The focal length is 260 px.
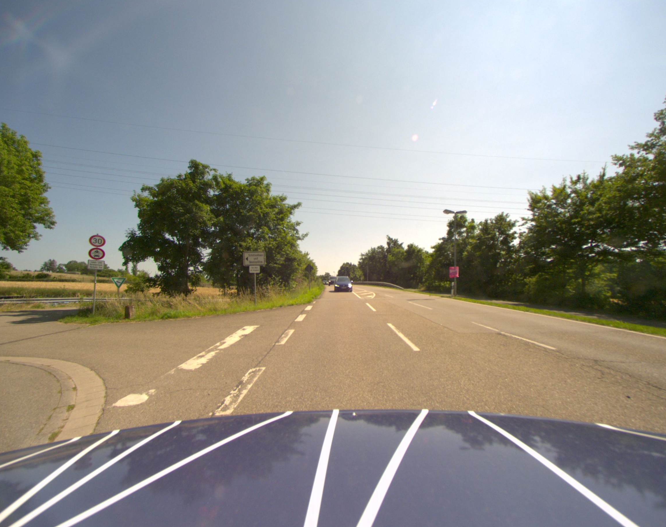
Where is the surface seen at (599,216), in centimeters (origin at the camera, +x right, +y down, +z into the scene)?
(1386, -240, 1362)

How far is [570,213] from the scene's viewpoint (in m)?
17.6

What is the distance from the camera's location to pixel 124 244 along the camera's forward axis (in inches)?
626

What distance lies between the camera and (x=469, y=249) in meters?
24.7

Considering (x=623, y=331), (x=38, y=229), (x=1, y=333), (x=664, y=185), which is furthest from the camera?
(x=38, y=229)

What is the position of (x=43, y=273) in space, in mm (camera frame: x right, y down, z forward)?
(-68959, 2430, 63794)

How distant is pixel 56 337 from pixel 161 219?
9.51 m

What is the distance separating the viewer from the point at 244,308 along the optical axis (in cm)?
1280

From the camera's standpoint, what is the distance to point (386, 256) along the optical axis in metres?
59.7

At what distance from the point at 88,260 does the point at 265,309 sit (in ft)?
28.9

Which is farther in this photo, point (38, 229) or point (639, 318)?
point (38, 229)

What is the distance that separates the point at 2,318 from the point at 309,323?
16894 millimetres

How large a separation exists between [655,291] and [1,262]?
35459 mm

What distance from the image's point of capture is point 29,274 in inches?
2522

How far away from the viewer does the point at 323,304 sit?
15.2 m

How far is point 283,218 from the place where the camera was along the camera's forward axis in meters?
20.8

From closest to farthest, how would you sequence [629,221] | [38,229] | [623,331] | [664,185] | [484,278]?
[623,331] < [664,185] < [629,221] < [38,229] < [484,278]

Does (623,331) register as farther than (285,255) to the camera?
No

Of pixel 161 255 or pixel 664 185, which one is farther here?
pixel 161 255

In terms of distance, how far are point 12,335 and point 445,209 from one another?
22929mm

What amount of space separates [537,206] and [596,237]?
501 centimetres

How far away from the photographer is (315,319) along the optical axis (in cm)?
993

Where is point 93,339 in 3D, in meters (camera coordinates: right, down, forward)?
(-7.53, 2.42, 8.26)
